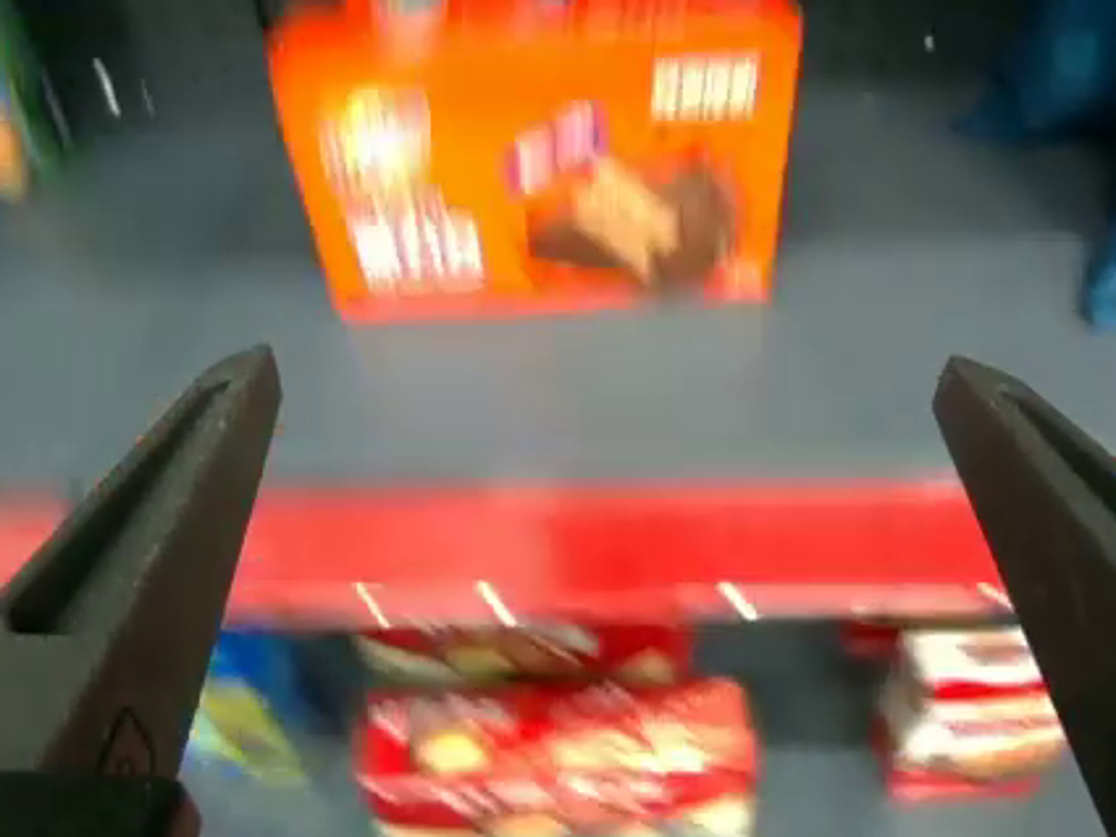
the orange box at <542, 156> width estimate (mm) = 103
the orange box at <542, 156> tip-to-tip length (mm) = 167
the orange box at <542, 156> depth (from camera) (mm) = 291
